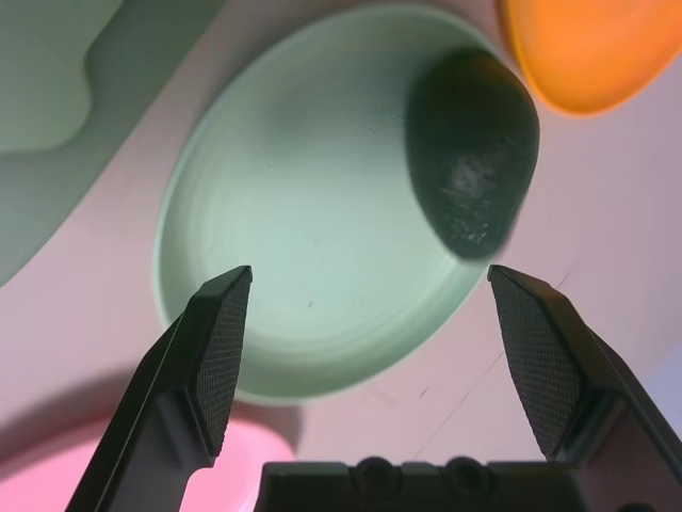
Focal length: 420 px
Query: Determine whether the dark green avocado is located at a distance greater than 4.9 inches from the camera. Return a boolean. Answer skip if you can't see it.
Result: true
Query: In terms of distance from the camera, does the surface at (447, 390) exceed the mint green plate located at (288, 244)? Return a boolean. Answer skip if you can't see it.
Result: true
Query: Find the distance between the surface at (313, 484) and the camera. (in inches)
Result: 2.4 inches
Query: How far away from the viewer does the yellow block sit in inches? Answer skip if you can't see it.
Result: skip
